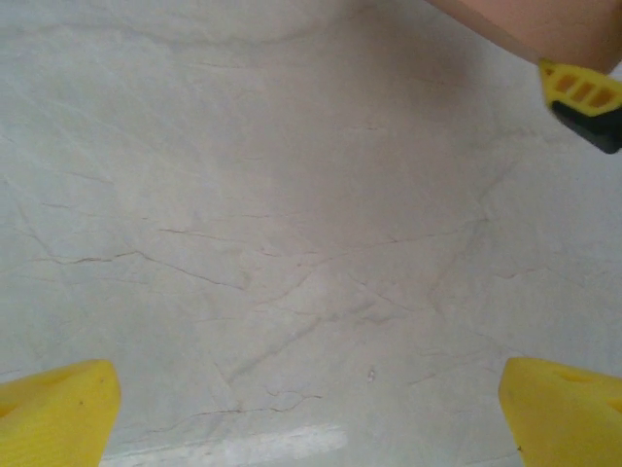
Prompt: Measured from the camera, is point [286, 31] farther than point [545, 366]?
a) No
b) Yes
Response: b) Yes

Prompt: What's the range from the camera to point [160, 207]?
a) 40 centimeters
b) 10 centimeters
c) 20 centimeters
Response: c) 20 centimeters

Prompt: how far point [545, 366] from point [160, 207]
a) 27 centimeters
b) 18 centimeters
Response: b) 18 centimeters

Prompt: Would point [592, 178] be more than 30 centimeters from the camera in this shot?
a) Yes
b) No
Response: a) Yes

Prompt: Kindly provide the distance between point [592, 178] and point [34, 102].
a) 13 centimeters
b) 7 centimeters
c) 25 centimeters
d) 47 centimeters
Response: d) 47 centimeters

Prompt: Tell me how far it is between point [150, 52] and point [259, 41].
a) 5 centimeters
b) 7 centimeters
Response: b) 7 centimeters

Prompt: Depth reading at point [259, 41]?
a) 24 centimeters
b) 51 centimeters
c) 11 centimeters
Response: a) 24 centimeters

